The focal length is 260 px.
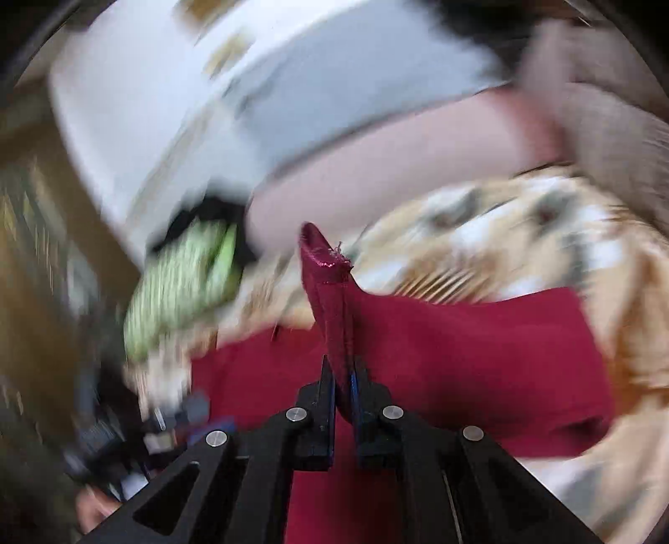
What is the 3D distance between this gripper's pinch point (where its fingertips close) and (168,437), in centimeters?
19.1

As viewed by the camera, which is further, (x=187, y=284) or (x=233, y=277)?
(x=233, y=277)

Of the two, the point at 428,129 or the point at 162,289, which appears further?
the point at 162,289

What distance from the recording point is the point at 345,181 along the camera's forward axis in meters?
0.472

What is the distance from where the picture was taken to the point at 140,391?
19.01 inches

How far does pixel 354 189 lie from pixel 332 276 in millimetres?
394

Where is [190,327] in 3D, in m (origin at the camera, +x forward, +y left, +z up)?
(0.568, 0.364, -0.078)

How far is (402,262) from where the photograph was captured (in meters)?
0.350

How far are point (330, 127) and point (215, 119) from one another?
477mm

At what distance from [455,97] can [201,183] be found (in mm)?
884

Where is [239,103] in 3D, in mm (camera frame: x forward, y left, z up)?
(535, 271, 538)

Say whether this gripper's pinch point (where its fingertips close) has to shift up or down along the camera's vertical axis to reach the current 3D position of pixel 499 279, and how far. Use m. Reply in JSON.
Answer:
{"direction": "up", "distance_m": 0.055}

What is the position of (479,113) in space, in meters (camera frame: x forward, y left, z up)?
(0.344, -0.273, 0.350)

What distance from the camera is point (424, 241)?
0.349 metres

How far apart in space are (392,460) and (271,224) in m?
0.561

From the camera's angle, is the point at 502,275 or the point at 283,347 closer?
the point at 502,275

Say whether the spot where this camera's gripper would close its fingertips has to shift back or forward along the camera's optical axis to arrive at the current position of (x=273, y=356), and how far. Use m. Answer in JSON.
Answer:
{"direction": "forward", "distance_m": 0.198}

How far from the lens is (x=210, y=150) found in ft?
2.397

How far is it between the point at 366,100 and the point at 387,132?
0.369 feet

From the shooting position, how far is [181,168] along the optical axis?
2.592ft

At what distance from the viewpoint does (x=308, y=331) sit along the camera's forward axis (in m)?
0.332

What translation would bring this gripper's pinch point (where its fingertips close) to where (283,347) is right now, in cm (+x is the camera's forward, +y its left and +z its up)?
(20.3, 7.1, -3.1)

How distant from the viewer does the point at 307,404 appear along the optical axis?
0.082 metres

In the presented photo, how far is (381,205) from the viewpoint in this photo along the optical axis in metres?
0.453

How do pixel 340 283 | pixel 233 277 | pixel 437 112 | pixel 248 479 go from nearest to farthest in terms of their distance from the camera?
pixel 248 479, pixel 340 283, pixel 437 112, pixel 233 277

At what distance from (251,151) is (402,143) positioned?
53.3 cm

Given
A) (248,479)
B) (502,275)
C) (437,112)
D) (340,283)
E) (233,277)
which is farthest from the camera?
(233,277)
